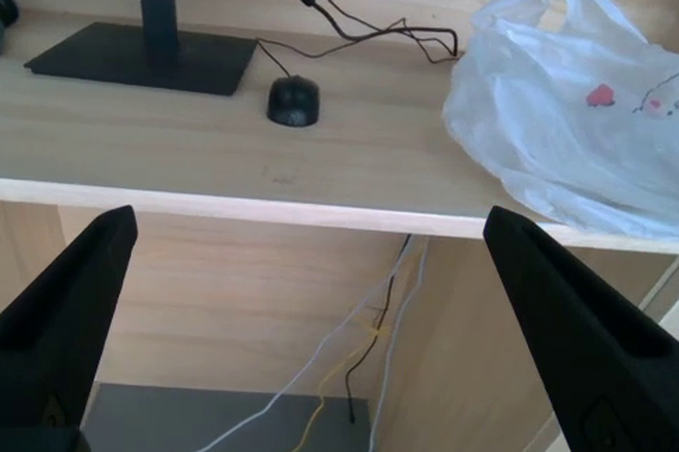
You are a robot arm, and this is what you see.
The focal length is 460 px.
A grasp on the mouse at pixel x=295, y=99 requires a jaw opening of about 5.1 cm.
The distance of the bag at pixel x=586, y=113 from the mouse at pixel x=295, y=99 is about 24.7 cm.
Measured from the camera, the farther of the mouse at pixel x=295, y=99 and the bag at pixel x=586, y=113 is the mouse.
